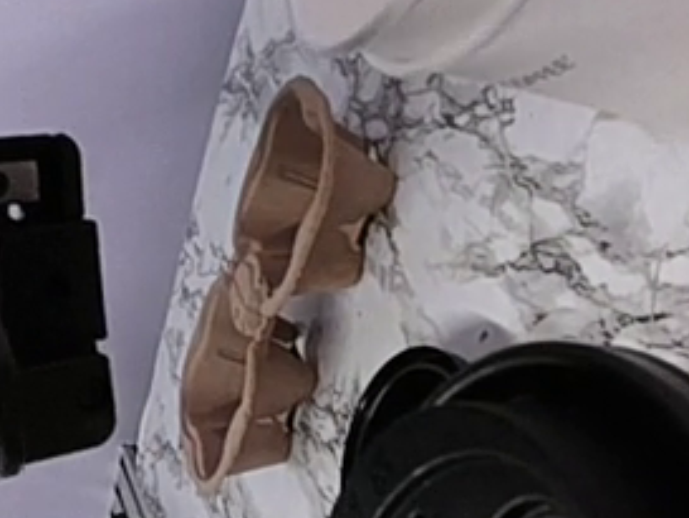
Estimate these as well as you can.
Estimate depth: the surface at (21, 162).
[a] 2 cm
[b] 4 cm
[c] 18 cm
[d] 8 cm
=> [c] 18 cm
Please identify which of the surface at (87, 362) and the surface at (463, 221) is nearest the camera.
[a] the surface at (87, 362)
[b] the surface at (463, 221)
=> [a] the surface at (87, 362)
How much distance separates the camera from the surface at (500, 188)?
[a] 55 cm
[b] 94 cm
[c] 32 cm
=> [c] 32 cm
